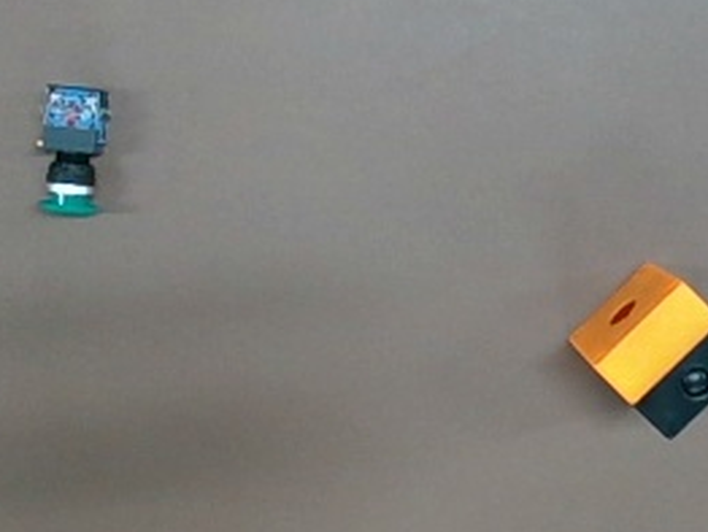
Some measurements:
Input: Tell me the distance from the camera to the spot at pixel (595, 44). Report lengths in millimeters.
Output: 652
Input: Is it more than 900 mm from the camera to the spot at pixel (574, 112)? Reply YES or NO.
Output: NO
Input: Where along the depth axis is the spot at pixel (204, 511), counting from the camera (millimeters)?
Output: 700
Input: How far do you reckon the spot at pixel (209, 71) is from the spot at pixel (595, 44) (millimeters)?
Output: 242
